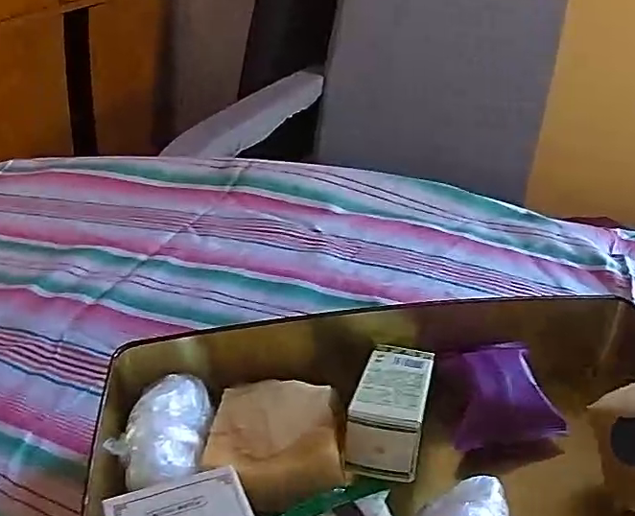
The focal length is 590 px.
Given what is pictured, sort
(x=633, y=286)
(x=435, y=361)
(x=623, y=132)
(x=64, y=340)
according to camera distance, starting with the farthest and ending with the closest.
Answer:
(x=623, y=132), (x=633, y=286), (x=64, y=340), (x=435, y=361)

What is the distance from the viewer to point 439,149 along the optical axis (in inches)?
38.68

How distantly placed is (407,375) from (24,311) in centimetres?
28.3

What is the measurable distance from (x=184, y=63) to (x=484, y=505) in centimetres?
140.6

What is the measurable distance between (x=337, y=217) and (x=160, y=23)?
105.9 centimetres

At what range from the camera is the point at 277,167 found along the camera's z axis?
0.537 metres

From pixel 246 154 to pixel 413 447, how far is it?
0.861 meters

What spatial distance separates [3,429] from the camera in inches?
11.45

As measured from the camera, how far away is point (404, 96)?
0.983 metres

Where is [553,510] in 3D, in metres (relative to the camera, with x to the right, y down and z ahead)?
(0.107, 0.113, 0.234)

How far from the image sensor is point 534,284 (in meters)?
0.403

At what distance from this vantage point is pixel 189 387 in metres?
0.259

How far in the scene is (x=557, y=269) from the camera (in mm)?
423

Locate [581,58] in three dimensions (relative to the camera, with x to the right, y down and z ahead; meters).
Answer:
(0.401, -0.347, 0.857)

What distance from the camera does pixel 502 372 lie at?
0.879ft

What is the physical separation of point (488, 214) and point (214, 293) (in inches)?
9.55

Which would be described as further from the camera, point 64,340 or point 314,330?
point 64,340

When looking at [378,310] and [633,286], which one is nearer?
[378,310]

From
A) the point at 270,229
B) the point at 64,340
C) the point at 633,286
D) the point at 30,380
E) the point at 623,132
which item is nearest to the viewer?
the point at 30,380

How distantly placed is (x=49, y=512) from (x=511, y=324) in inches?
10.01

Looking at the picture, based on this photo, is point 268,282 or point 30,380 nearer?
point 30,380

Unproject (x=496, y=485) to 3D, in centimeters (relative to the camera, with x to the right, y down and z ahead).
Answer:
(6.7, 8.5, 20.3)

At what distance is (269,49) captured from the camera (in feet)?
3.610
